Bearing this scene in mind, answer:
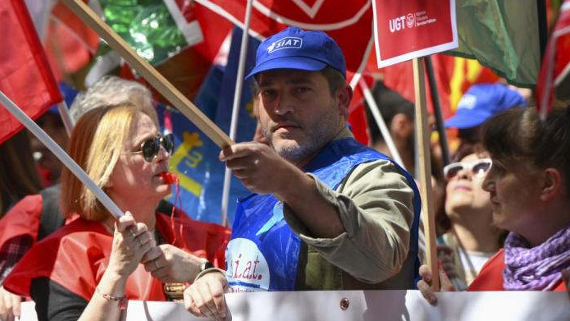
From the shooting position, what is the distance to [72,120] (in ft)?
34.5

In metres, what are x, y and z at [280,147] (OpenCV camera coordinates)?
(-0.02, -0.04, 7.24)

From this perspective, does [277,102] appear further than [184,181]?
No

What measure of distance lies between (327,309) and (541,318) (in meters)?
0.88

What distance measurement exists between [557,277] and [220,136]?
3.19ft

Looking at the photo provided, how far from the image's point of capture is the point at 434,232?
264 inches

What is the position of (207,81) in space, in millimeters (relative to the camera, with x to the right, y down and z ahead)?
(-419, -428, 12830)

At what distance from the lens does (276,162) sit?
231 inches

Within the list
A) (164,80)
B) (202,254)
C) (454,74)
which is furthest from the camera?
(454,74)

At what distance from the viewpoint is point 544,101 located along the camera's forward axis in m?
5.15

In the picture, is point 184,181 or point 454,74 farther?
point 454,74

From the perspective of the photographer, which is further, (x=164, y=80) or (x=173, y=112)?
(x=173, y=112)

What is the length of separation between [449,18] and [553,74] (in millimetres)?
2108

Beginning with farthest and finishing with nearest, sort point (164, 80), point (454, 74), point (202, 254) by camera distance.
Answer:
point (454, 74)
point (202, 254)
point (164, 80)

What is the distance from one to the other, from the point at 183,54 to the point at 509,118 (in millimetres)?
6247

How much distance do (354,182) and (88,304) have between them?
1.10m

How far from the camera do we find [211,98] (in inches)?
508

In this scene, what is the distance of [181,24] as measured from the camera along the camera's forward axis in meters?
12.8

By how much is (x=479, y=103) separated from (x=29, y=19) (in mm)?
4493

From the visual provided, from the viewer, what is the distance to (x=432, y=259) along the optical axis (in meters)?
6.57

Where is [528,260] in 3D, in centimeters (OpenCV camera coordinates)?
(66, 27, 638)

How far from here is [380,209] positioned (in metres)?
6.40

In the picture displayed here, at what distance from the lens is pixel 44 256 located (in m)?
7.99
